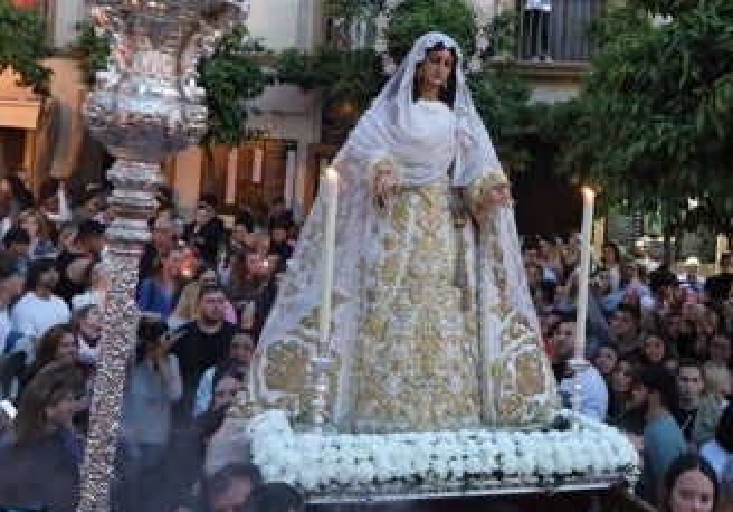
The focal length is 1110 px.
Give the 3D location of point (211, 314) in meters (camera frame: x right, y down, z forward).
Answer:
(-0.77, 0.29, 5.73)

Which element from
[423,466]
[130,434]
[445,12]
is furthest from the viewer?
[445,12]

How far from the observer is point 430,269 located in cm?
391

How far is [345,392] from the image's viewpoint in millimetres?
3837

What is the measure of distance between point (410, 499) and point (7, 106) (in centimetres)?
1307

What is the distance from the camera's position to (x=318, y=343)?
11.6ft

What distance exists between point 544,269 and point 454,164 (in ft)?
20.0

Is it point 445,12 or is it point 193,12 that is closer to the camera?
point 193,12

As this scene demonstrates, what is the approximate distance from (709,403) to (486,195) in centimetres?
231

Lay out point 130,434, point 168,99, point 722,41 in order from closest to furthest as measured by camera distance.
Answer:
1. point 168,99
2. point 130,434
3. point 722,41

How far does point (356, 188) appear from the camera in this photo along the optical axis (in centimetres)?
401

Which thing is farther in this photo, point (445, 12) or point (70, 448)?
point (445, 12)

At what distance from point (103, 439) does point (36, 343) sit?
11.1 feet

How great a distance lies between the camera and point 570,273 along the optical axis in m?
10.3

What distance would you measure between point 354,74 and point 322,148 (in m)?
1.79

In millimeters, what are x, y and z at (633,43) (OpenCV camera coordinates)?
(1686, -1340, 6834)

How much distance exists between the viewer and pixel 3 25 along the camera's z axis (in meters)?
13.6

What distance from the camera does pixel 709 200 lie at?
653 cm

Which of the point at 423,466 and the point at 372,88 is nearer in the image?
the point at 423,466

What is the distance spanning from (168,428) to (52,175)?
11.0 meters

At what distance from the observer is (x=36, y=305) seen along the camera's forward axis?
19.5ft

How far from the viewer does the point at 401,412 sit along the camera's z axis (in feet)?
12.5

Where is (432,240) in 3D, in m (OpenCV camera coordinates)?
(0.23, -0.06, 3.93)
